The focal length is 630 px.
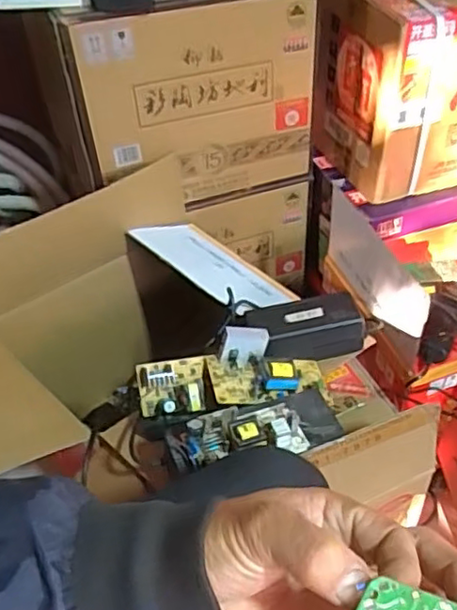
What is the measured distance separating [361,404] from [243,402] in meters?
0.16

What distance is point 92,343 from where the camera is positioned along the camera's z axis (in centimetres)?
112.3

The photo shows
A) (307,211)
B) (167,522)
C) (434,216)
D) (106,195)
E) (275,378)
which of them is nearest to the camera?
(167,522)

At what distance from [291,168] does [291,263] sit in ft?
0.71

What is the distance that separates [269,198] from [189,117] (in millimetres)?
221

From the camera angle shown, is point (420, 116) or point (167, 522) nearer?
point (167, 522)

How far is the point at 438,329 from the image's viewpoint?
84.9 cm

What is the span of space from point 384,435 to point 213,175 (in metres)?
0.59

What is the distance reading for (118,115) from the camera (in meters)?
0.97

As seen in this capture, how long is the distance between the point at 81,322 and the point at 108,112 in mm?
339

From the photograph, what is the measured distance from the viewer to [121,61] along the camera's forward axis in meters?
0.93

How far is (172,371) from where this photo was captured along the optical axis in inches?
30.46

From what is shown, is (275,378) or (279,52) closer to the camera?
(275,378)

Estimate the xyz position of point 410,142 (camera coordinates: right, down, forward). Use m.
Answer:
(0.293, -0.253, 1.006)

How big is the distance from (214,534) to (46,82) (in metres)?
1.19

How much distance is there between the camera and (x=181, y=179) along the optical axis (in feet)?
3.50

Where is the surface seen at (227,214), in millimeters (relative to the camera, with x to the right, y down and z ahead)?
(4, -154, 1155)

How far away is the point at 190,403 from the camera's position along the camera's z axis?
0.76 meters

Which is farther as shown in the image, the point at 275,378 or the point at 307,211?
the point at 307,211

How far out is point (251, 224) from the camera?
1188 mm

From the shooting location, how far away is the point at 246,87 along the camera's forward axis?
1026 mm

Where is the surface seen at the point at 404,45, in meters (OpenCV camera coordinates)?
(0.254, -0.360, 0.911)

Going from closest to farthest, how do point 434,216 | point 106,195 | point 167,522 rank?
point 167,522 < point 106,195 < point 434,216
